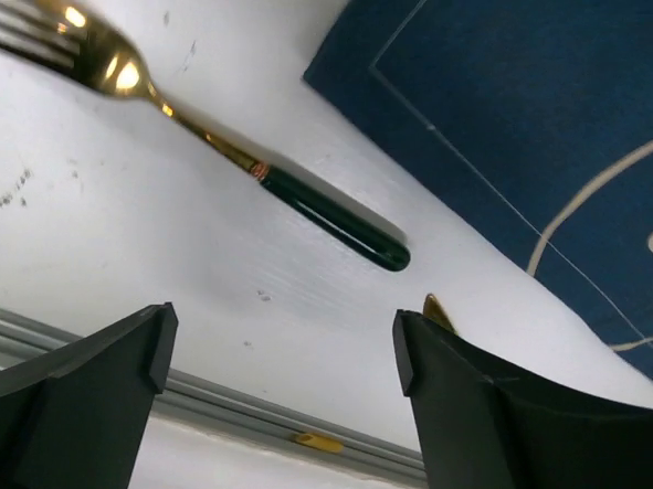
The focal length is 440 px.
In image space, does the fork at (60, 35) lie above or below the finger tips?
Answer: The fork at (60, 35) appears above the finger tips in the frame.
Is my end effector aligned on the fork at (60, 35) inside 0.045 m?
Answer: nope
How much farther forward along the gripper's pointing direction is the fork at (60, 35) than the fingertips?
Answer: Looks like 0.065 m.
